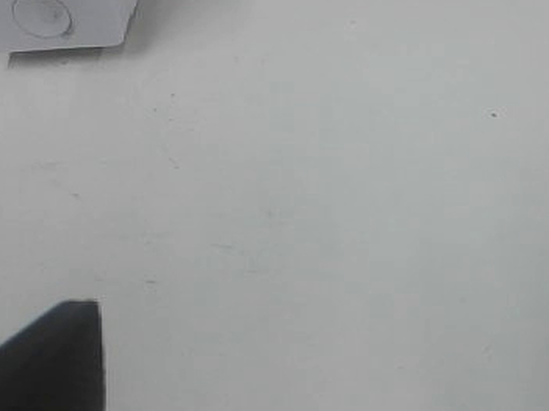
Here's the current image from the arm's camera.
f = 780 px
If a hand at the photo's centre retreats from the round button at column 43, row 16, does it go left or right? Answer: right
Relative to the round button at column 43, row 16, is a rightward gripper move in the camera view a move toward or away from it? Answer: away from
